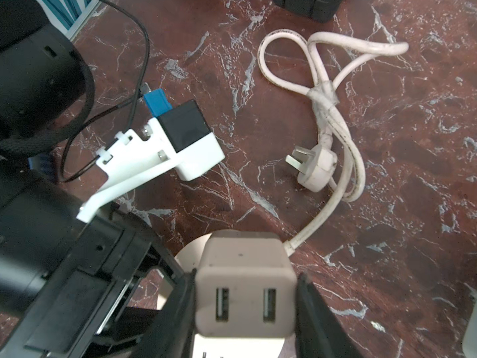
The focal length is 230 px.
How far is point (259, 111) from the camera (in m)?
0.23
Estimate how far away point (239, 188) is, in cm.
21.8
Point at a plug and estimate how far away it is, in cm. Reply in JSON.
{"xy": [316, 162], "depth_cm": 17.9}
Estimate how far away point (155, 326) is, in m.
0.07
